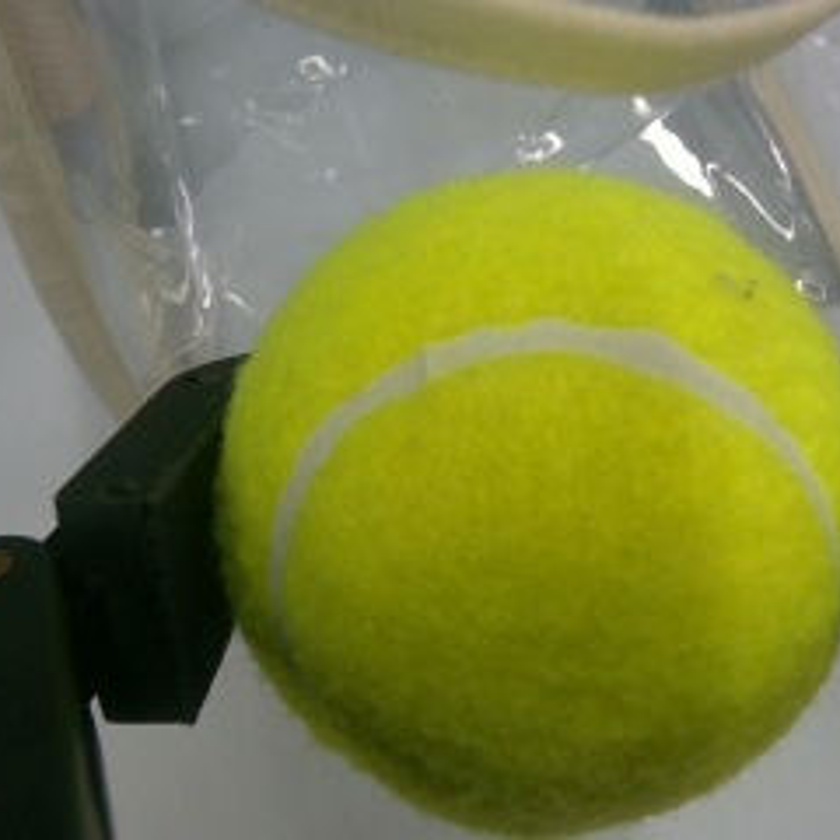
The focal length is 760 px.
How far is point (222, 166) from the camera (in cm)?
30.7
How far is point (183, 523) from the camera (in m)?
0.08
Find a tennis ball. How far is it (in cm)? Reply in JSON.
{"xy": [547, 463], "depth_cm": 6.2}
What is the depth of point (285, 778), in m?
0.23
